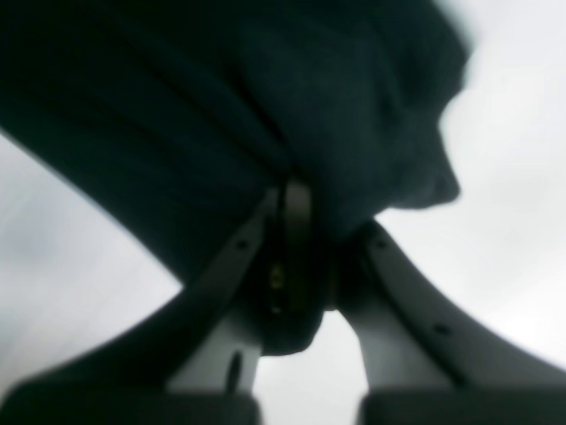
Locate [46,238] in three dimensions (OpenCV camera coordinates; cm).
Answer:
(-20.3, 2.2, 29.9)

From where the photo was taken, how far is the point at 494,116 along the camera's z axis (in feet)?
0.815

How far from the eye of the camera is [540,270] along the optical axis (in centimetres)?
24.3

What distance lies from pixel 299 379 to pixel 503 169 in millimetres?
242

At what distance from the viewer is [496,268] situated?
0.248m

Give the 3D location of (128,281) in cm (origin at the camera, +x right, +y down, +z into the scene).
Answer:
(-13.0, 5.8, 28.8)

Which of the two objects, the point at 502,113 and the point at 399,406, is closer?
the point at 399,406

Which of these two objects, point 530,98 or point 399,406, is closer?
point 399,406

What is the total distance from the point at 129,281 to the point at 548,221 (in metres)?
0.352

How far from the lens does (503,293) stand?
248 mm

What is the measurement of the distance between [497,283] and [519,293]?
0.77 inches

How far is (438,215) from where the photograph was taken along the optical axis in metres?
0.257

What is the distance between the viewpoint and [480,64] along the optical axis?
0.828 ft

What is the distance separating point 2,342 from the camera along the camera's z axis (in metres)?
0.299

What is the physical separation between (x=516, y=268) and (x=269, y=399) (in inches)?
9.09

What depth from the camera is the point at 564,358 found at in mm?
240

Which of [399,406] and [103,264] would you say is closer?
[399,406]

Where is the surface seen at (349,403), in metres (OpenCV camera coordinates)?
(0.056, 0.158, 0.263)

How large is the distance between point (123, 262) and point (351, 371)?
0.700ft

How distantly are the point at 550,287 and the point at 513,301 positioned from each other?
0.032 metres

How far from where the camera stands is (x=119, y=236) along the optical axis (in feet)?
0.953
